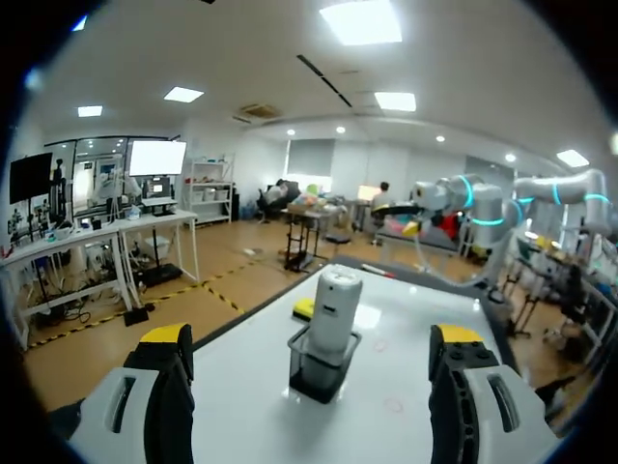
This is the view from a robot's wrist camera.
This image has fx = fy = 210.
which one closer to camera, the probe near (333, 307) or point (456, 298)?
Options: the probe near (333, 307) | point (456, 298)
the probe near (333, 307)

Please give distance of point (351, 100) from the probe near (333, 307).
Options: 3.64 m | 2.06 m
3.64 m

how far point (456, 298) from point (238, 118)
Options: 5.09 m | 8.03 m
5.09 m

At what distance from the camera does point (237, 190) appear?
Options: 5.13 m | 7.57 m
5.13 m

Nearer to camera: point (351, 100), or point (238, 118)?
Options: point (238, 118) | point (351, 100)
point (351, 100)

